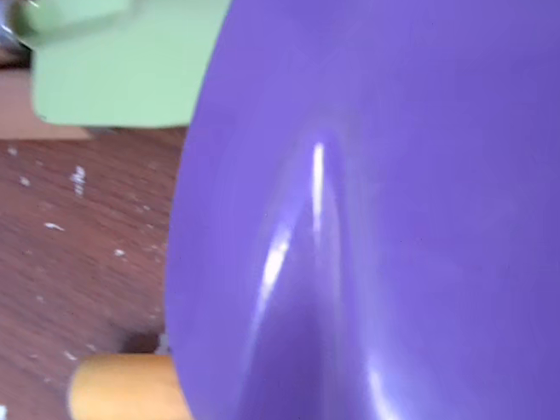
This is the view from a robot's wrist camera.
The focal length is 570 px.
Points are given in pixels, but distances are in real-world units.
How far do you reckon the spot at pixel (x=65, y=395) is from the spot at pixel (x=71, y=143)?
0.095 meters.
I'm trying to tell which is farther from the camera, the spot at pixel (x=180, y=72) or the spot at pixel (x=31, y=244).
The spot at pixel (x=31, y=244).
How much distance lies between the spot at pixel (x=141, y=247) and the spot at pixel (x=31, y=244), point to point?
0.052 meters.
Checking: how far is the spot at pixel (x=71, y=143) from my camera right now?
0.231 meters.
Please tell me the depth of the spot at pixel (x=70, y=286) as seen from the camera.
0.225 meters.
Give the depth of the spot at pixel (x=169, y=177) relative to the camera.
0.216 meters.
